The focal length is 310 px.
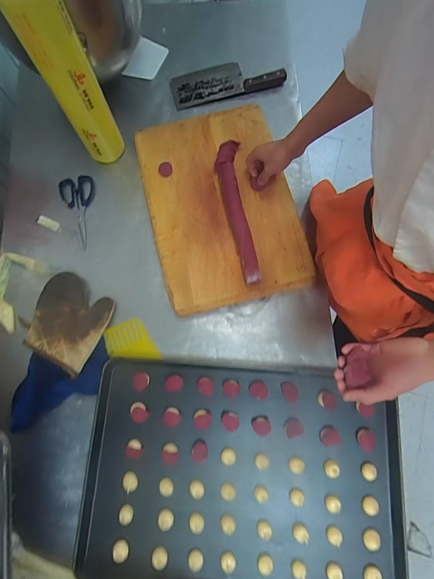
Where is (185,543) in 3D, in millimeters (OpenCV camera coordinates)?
(-60, 479, 594)

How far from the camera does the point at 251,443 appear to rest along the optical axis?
631mm

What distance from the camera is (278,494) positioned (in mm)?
613

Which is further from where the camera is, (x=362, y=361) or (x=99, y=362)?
(x=99, y=362)

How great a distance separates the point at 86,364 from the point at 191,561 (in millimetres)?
420

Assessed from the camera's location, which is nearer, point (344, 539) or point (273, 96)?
point (344, 539)

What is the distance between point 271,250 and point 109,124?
46.1cm

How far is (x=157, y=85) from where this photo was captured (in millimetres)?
857

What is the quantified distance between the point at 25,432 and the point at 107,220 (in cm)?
49.3

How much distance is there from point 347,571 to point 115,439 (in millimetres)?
495

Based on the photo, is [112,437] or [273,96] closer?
[112,437]

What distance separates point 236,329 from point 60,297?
1.301ft

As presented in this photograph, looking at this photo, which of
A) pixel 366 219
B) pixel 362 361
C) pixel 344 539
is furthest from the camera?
pixel 344 539

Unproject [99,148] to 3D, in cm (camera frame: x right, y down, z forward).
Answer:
(-27.9, -33.4, 74.8)

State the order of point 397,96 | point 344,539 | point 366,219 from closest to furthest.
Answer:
point 397,96, point 366,219, point 344,539

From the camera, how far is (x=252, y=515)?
0.606 m

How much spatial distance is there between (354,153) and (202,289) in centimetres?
142.9

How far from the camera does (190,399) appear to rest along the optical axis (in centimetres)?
64.8

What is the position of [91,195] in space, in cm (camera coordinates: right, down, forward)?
(-30.8, -23.0, 77.4)

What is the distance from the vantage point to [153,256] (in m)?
0.741

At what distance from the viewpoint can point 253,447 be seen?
2.067 feet

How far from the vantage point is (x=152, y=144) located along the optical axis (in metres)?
0.754

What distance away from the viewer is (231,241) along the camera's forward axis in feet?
2.332
